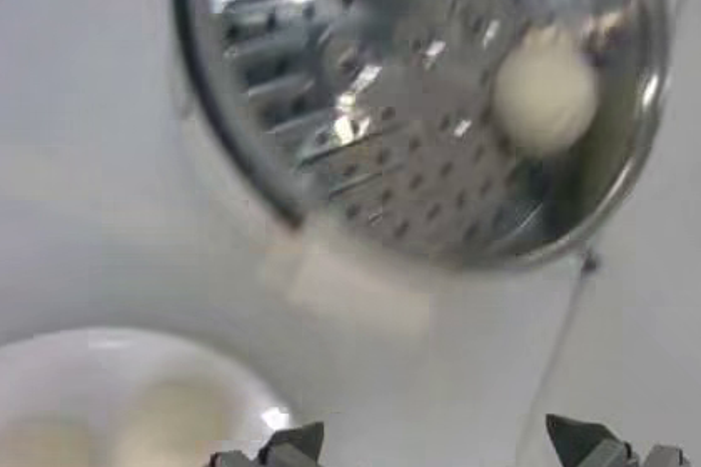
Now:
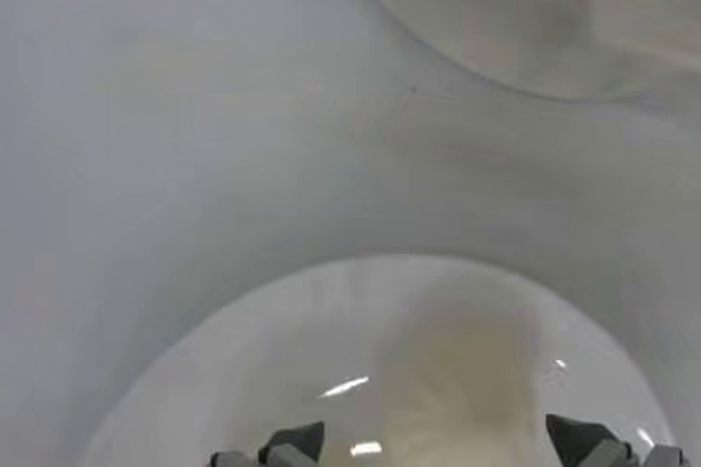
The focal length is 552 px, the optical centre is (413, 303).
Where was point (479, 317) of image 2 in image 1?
[187, 386]
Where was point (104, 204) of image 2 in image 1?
out of view
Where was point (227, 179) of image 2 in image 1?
[41, 252]
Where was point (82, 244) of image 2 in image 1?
out of view
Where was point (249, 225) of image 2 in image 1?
[45, 286]
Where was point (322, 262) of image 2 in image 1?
[90, 322]
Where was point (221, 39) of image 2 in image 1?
[69, 164]
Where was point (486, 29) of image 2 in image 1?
[255, 210]
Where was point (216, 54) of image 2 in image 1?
[62, 172]
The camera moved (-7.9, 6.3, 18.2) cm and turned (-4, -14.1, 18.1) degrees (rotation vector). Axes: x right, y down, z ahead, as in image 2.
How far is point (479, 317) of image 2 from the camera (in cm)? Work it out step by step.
In image 1: (187, 386)
Lens distortion: small
Corrected for the turn = (187, 386) rotated by (4, 14.1, -18.1) degrees = (361, 385)
Shift in x = 361 - 479 = -118 px
Pixels from centre = 361 - 413 = -52 px
Depth = (focal length × move right - pixels from centre × move ahead) / shift = (552 × (-7.9) - (-52) × 18.2) / (-118) = (-4360.8 - (-946.4)) / (-118) = -3414.4 / (-118) = 28.9 cm
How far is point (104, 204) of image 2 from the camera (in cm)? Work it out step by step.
In image 1: out of view, so can't triangulate
Estimated depth ≈ 24.8 cm
